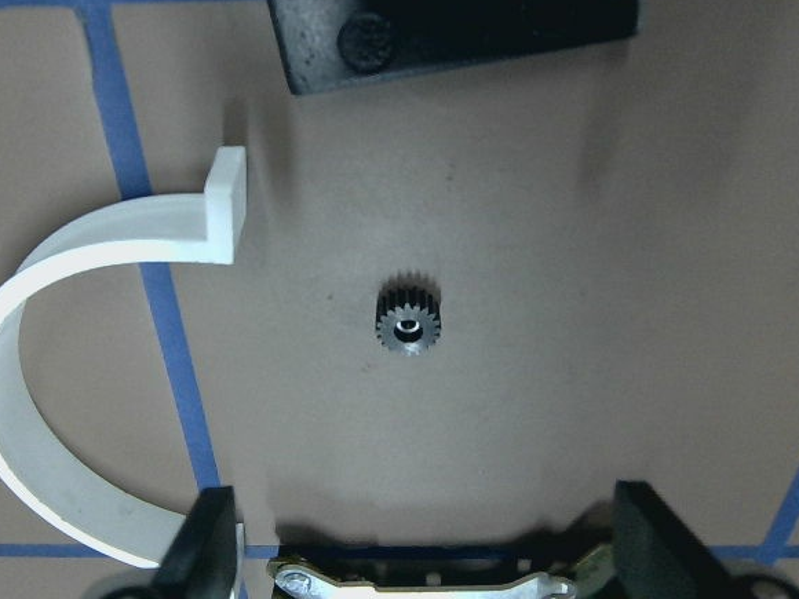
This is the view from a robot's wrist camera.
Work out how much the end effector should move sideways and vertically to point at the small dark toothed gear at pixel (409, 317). 0.1 centimeters left and 3.8 centimeters up.
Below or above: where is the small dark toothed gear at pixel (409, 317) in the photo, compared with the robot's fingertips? Above.
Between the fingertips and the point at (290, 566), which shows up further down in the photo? The point at (290, 566).
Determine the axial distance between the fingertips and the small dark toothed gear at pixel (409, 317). 4.8 centimeters.
